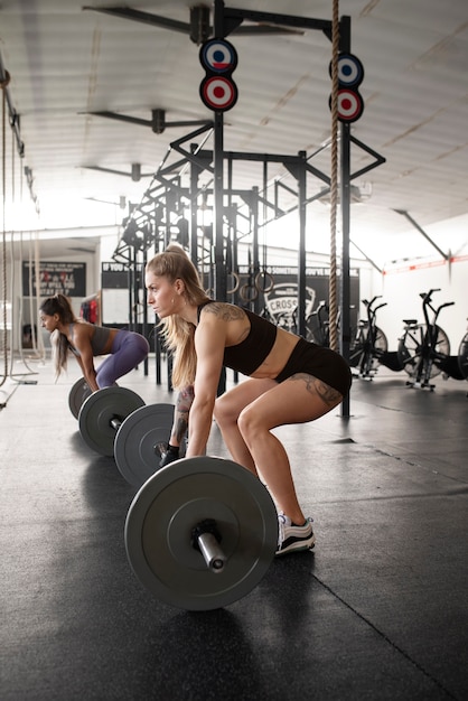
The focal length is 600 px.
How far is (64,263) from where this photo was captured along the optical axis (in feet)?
46.8

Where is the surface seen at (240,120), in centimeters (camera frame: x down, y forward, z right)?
(-241, 625, 6)

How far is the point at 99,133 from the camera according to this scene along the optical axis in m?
6.74

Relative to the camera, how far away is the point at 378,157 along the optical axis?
3.99 m

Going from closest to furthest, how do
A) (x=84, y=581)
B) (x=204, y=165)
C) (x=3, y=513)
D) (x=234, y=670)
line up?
(x=234, y=670) < (x=84, y=581) < (x=3, y=513) < (x=204, y=165)

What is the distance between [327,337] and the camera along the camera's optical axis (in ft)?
25.1

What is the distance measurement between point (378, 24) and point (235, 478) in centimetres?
395

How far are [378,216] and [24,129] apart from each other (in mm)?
5989

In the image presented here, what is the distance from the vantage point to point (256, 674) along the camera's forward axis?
104 cm

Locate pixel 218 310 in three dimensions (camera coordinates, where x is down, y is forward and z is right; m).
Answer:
(-0.10, 1.46, -0.04)

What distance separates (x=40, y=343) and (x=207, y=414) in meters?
6.28

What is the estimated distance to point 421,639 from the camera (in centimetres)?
115

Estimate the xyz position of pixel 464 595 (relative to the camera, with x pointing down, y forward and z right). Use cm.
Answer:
(56, 136, 52)

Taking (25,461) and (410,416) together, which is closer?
(25,461)

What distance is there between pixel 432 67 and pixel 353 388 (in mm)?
3055

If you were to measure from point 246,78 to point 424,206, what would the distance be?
4.80m

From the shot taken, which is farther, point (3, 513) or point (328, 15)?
point (328, 15)

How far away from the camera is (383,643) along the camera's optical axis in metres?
1.14

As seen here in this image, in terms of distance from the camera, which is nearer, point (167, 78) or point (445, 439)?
point (445, 439)

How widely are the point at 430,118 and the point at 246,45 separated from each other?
204 centimetres

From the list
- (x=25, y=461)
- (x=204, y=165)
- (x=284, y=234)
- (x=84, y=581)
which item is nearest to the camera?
(x=84, y=581)

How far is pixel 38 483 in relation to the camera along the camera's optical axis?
239 cm

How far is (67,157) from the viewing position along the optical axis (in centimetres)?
744
